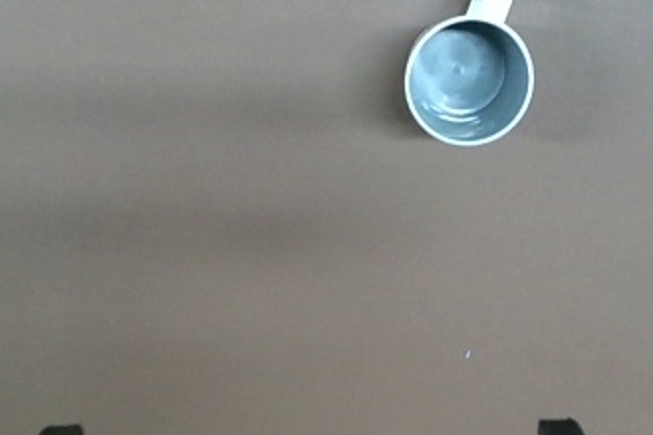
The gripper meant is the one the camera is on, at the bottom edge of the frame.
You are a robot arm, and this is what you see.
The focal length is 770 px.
<question>The cup at (469, 70) — how much sideways and how much up or down to line up? Roughly is fine.</question>
<answer>Getting the TCP in line with the cup at (469, 70) takes 9 cm right and 7 cm up.</answer>
<question>Estimate the distance from the camera to the cup at (469, 70). Roughly is fine.</question>
<answer>Along the camera's viewing axis, the cup at (469, 70) is 57 cm out.</answer>
